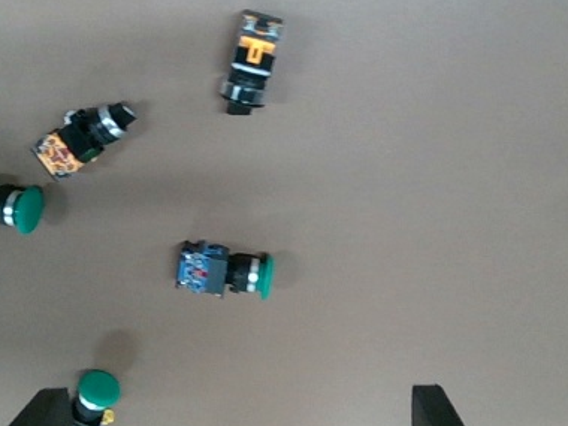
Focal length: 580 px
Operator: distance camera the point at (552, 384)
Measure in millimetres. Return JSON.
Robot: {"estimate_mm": 567}
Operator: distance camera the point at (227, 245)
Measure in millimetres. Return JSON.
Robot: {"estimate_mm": 498}
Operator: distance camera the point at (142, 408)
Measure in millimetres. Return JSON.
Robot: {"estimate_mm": 560}
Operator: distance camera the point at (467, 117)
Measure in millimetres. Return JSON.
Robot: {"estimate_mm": 463}
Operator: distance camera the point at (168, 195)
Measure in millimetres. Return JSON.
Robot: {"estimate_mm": 478}
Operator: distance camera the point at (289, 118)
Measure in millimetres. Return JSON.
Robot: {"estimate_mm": 458}
